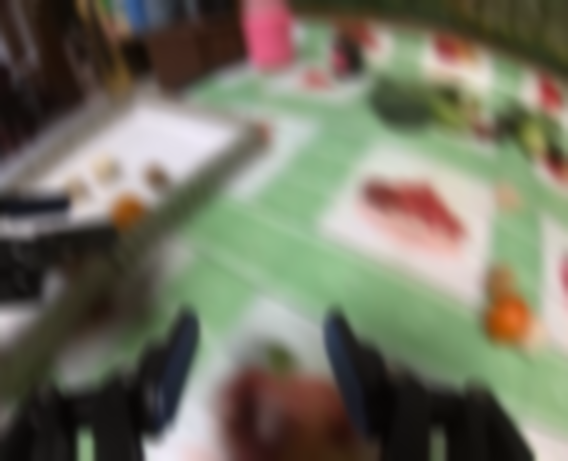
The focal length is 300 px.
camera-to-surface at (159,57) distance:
137 cm.
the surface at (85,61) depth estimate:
311 cm.
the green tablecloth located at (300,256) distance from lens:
20 cm.
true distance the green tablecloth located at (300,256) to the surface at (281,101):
25 cm.
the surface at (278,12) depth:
39 cm.
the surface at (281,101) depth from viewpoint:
37 cm.
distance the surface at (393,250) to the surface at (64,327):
24 cm.
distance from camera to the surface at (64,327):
16 cm.
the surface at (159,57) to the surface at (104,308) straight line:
168 cm.
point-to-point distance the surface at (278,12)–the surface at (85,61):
451 cm.
